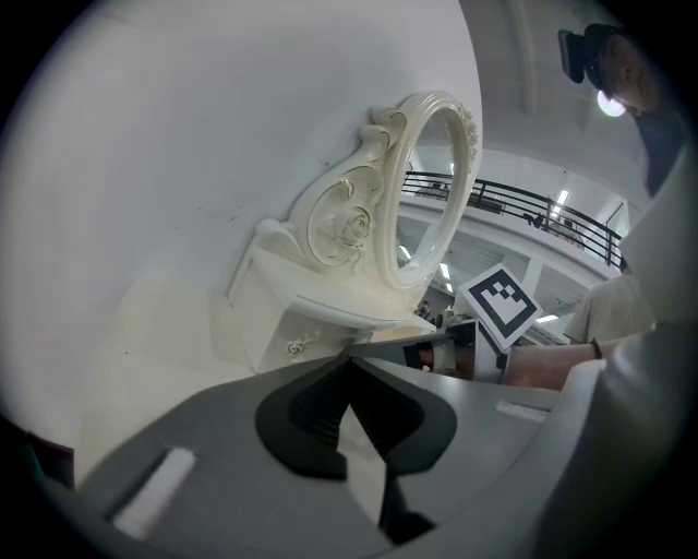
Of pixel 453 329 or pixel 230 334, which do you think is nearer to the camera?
pixel 453 329

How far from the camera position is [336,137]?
0.22 meters

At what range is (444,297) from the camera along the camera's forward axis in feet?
18.88

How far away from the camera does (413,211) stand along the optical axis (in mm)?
3345

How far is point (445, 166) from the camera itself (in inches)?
139.33

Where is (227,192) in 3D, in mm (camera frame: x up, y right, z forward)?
(106, -149, 162)

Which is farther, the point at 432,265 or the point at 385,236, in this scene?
the point at 432,265

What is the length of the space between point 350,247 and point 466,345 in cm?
21.4

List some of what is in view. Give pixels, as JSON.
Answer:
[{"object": "brass knob", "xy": [293, 346]}]

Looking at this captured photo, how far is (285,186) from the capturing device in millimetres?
206

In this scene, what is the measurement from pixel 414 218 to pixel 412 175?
1605 mm

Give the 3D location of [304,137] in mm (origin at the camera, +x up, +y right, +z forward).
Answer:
(205, -63, 189)

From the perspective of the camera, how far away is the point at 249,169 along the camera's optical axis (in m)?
0.17

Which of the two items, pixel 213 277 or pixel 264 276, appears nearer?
pixel 264 276

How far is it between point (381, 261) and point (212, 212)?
31.9 centimetres

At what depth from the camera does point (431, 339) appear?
5.01 inches

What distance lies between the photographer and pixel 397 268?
42.0cm

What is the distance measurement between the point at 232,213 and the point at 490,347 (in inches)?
11.84
